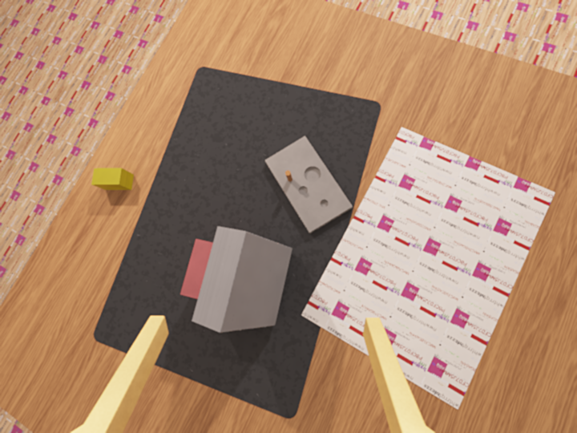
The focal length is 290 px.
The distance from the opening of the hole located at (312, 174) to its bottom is 0.004 m.
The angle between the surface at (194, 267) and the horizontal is 0°.
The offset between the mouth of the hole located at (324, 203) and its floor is 0.004 m.
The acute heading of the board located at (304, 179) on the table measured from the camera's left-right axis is 59°.
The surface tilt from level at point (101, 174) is 0°.
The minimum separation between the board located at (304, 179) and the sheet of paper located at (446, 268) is 0.008 m.
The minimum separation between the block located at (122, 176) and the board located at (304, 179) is 0.209 m.
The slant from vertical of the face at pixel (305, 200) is 90°.
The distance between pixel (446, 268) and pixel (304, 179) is 0.218 m.
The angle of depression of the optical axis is 77°.
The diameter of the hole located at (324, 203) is 0.011 m.
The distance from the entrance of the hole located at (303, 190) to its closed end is 0.003 m.
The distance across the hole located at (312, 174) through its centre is 0.023 m.
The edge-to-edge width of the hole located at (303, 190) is 0.013 m.
